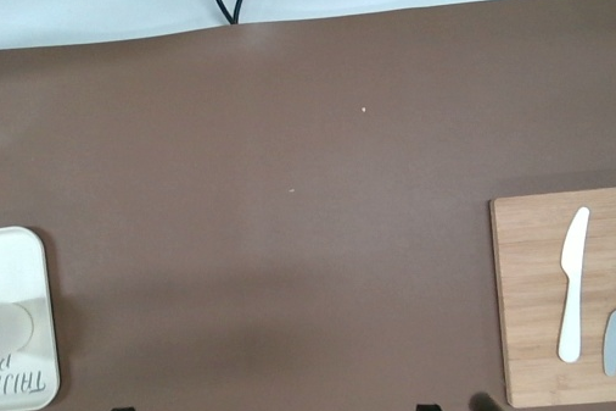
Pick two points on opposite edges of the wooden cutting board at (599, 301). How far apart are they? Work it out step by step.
True size ≈ 23.5 cm
Edges: (592, 190), (606, 400)
Size in pixels = √((606 − 592)² + (400 − 190)²) = 210 px
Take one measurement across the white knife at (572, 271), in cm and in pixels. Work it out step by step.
True size ≈ 17.0 cm
Edges: (566, 361), (577, 210)
Size in pixels = √((577 − 566)² + (361 − 210)²) = 151 px
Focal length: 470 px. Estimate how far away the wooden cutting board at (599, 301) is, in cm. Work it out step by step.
Distance from the camera = focal length × true size / size in pixels = 470 × 23.5 / 210 = 52.6 cm
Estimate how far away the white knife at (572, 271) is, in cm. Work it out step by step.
Distance from the camera = focal length × true size / size in pixels = 470 × 17.0 / 151 = 52.9 cm
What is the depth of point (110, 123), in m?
0.566
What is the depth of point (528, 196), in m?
0.529
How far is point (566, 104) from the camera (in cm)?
54.1
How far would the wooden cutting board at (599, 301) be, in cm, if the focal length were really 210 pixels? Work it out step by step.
Distance from the camera = focal length × true size / size in pixels = 210 × 23.5 / 210 = 23.5 cm
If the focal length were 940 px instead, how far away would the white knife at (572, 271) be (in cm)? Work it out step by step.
Distance from the camera = focal length × true size / size in pixels = 940 × 17.0 / 151 = 105.8 cm
